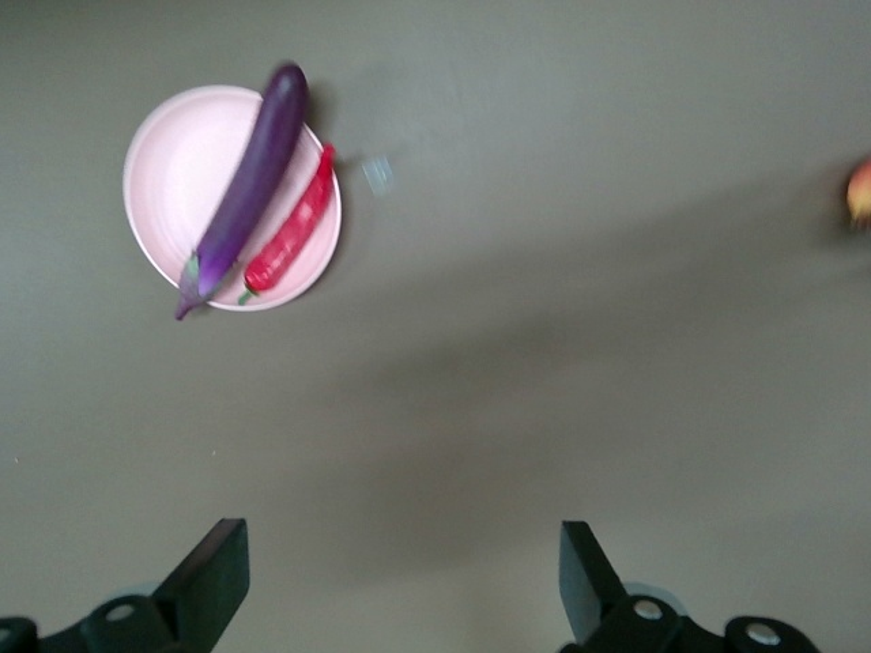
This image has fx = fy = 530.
The purple eggplant at x=270, y=148 — how far ahead of the fingertips along the approach axis? (in inches)

11.2

Is the red chili pepper at x=279, y=252 left or right of the gripper, and by how much? (in inches) Positive means left.

5.4

Which way is the purple eggplant at x=270, y=148, left or right of the gripper jaws?

left

What vertical correction in the tool frame aligns the tool tip with the purple eggplant at x=270, y=148? (in inches) Positive means up.

7.4

